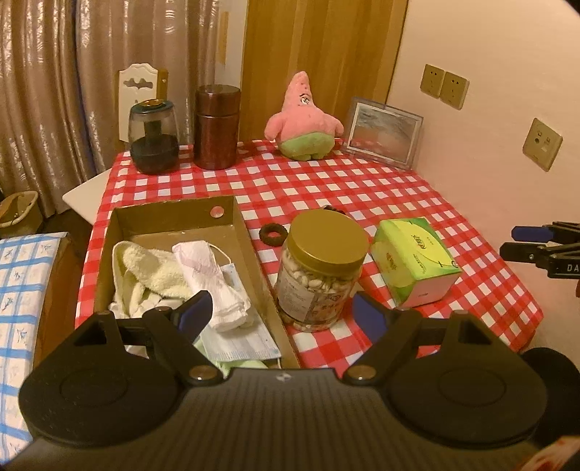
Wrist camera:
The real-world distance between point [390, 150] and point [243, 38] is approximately fifty-two centimetres.
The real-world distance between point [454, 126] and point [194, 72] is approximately one hundred thirty-two centimetres.
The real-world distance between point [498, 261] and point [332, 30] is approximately seventy-five centimetres.
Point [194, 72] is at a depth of one hundred twenty-seven centimetres.
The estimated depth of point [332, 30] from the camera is sixty-one centimetres.
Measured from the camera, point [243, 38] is fifty-seven centimetres away.
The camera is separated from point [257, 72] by sixty-four centimetres.
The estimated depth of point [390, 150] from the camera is seventy-three centimetres.
